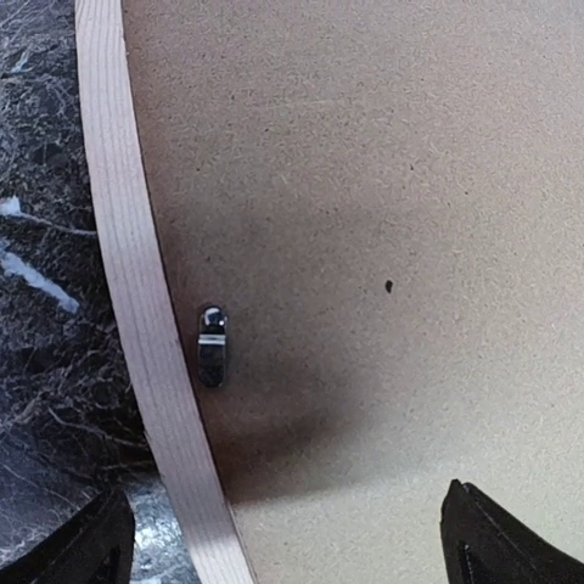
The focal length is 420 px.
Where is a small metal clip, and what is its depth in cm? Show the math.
Pixel: (212, 325)
Endpoints: (210, 387), (213, 307)
Span in pixels = sqrt((213 - 210)^2 + (387 - 307)^2) = 80 px
Physical span: about 2.3 cm
Distance from the camera = focal length * physical span / span in pixels = 420 * 2.3 / 80 = 12.1 cm
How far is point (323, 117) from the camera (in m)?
0.127
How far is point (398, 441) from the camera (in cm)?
12.9
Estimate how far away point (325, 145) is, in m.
0.127
